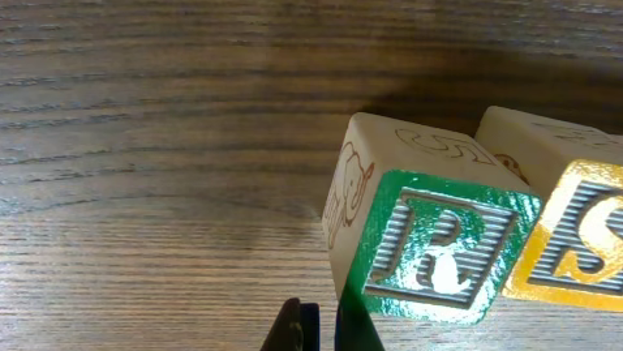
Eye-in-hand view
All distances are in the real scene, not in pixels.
Measure point (74, 308) to point (492, 282), straight line. -> 10.4cm.
How far back from the lens is point (67, 54)? -> 8.5cm.
Camera distance of point (74, 308)? -> 11.3cm.
How far is point (138, 202) from me, looking through this camera? -> 10.1cm.
